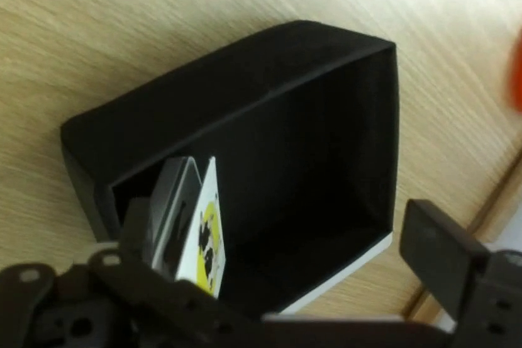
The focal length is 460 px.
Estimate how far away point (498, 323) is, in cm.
8.6
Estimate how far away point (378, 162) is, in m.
0.283
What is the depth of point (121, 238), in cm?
12.8
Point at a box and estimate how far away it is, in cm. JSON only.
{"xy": [302, 216], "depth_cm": 33.3}
